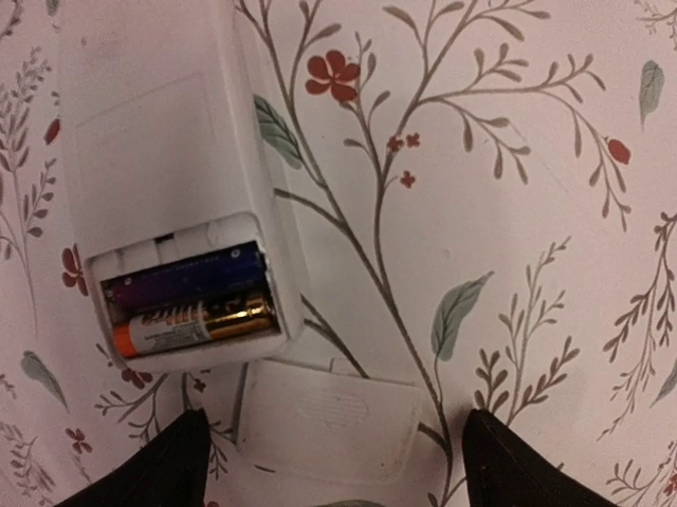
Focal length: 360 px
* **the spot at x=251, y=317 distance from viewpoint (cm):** 8.0
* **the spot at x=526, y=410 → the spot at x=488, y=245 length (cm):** 5.4
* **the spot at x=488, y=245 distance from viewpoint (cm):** 9.1
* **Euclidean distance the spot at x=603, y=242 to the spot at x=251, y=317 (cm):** 10.3
